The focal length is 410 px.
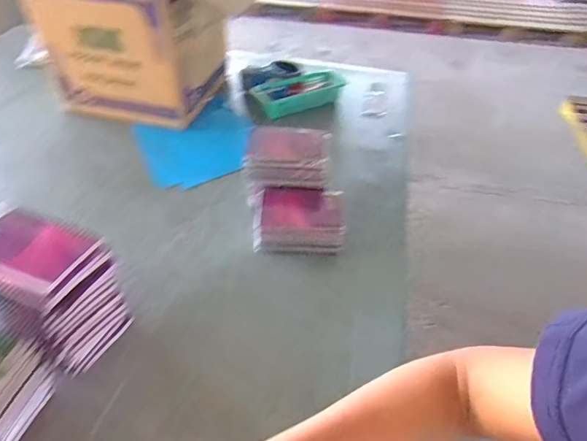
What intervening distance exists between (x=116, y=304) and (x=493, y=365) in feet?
1.432

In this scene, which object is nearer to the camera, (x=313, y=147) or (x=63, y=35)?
(x=313, y=147)

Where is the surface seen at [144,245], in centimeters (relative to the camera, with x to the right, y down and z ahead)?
(-23.8, 4.0, 66.7)

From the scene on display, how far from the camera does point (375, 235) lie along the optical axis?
726 mm

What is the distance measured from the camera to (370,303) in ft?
1.912

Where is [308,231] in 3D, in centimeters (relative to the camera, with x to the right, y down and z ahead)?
(2.4, 1.6, 63.6)

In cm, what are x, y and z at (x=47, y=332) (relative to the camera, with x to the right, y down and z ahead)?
(-27.1, 12.3, 46.1)

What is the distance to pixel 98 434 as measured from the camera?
452mm

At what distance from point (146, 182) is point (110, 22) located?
30.7cm

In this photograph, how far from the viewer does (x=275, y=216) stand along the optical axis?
0.635 m

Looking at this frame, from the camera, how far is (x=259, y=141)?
752 millimetres

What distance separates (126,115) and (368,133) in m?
0.551

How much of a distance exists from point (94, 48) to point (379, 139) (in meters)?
0.645

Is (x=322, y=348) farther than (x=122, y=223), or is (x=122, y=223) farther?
(x=122, y=223)

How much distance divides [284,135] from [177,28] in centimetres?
29.4

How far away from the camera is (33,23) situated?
85.1 centimetres

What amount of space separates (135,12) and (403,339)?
720mm

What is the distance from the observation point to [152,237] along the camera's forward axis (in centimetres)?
66.9

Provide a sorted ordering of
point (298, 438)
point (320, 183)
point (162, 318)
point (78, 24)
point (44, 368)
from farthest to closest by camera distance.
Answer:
point (78, 24) > point (320, 183) > point (162, 318) > point (44, 368) > point (298, 438)

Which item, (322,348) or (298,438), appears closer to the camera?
(298,438)

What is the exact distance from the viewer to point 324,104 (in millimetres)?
1012

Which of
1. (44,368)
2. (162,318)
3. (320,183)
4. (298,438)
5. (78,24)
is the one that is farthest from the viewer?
(78,24)

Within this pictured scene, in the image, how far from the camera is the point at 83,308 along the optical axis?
19.45 inches
